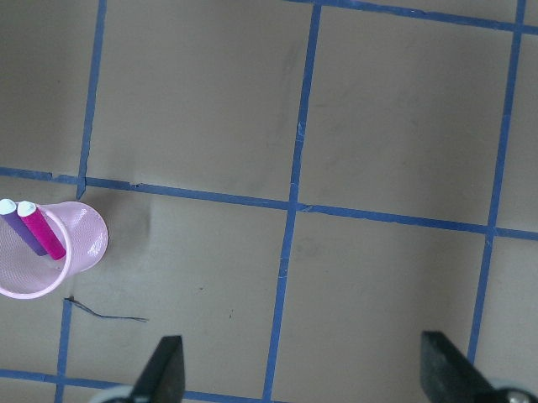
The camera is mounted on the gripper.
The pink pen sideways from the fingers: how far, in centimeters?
left by 22 cm
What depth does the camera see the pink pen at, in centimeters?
34 cm
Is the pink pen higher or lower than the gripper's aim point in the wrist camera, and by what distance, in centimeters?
up by 3 cm
